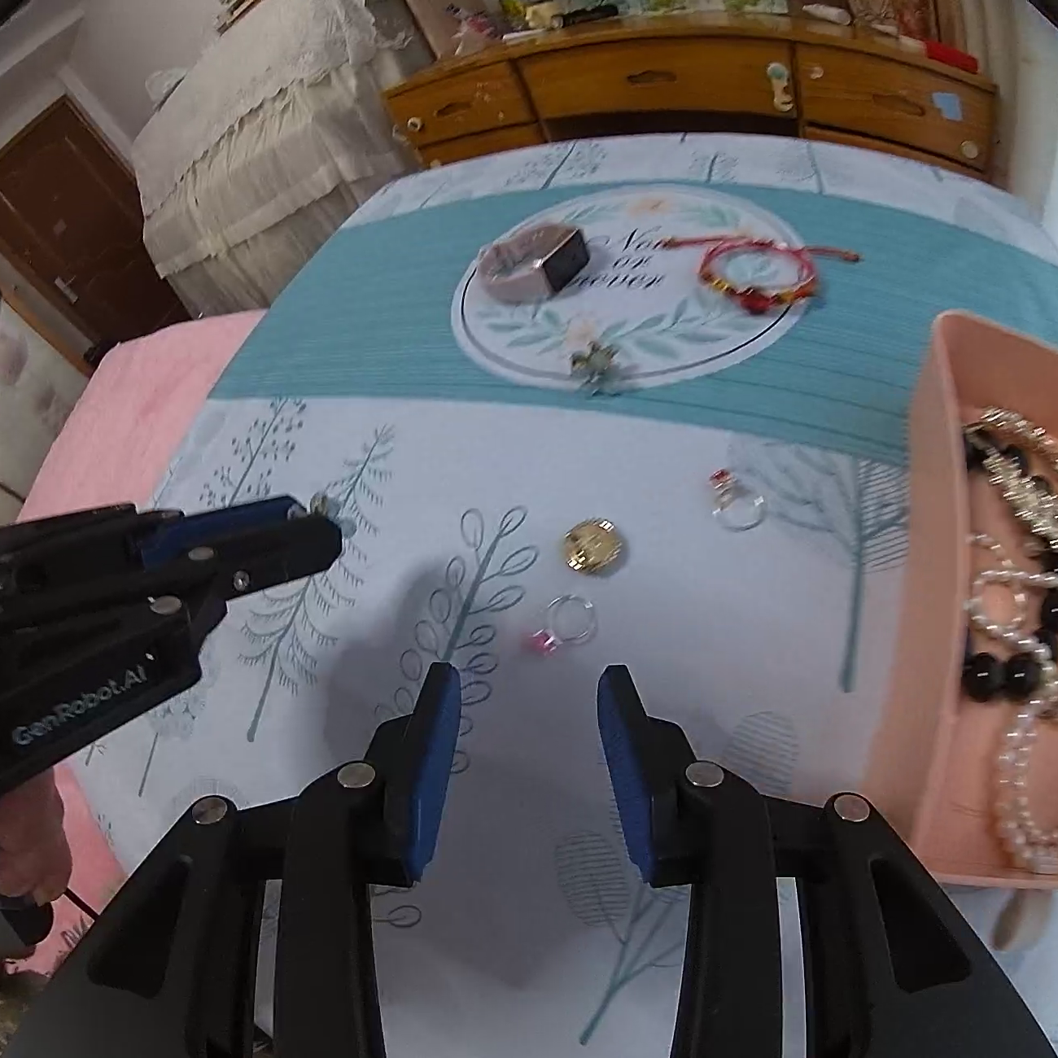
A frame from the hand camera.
Query: Locate the peach tray at [928, 587] first; is the red stone at [720, 479] on its left or right side in the image?
Options: left | right
Result: left
Query: Compared with the gold round brooch, is the peach tray at [928, 587] farther from the camera or closer to it?
Options: farther | closer
Result: closer
Query: Someone wants to drag the gold round brooch to the peach tray at [928, 587]. Do they drag it right or left in the picture?
Options: left | right
Result: right
Query: For the pink stone at [565, 622], the stationary target, which direction must the peach tray at [928, 587] be moved horizontally in the image?
Options: left | right
Result: left
Query: In this wrist-camera image, is the peach tray at [928, 587] farther from the camera than the pink stone at [565, 622] or closer to it?
Options: farther | closer
Result: closer
Query: For the red stone at [720, 479] to reach the peach tray at [928, 587], which depth direction relative to the camera is needed: farther or closer?
Options: closer | farther
Result: closer
